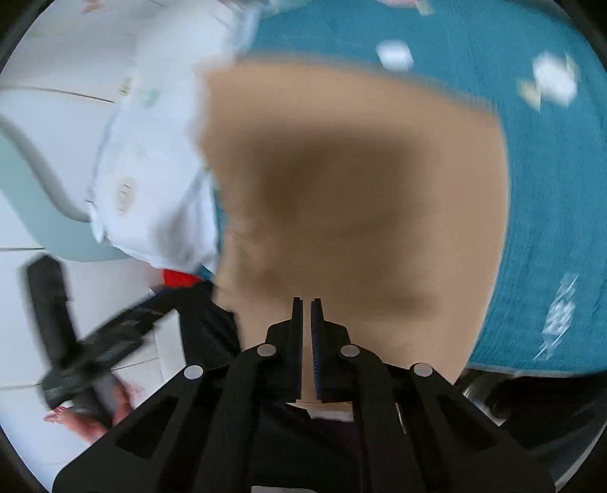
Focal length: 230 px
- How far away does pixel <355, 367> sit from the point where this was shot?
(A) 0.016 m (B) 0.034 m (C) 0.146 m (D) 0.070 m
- D
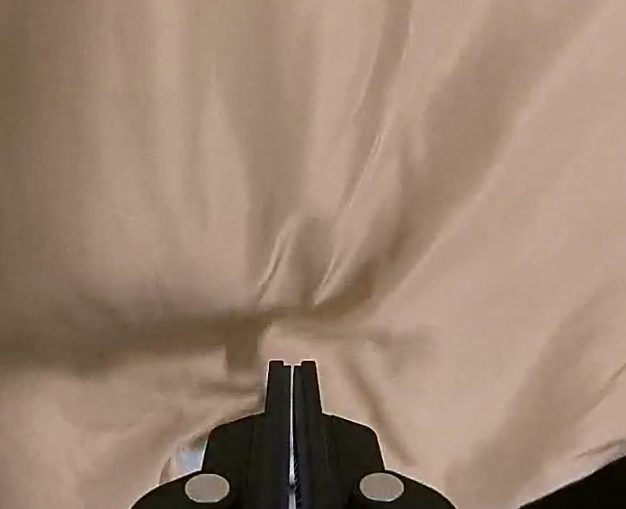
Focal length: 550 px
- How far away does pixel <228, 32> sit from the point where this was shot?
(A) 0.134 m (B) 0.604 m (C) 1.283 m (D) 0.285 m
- A
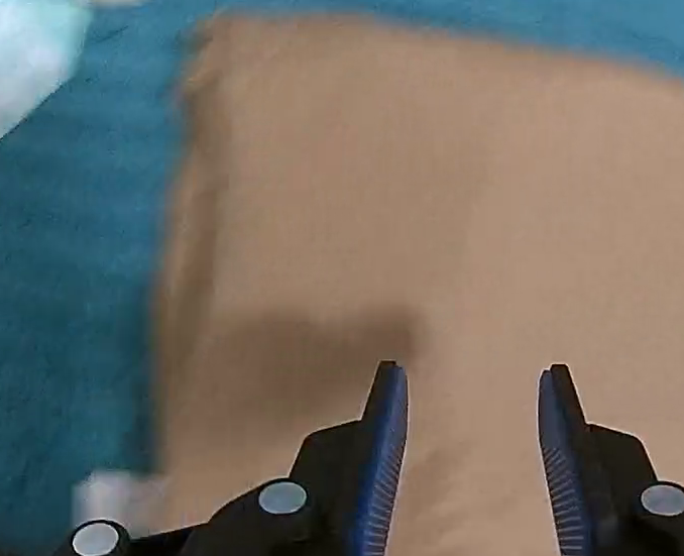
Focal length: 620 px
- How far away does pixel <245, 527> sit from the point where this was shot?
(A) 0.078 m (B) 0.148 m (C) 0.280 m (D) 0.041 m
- A
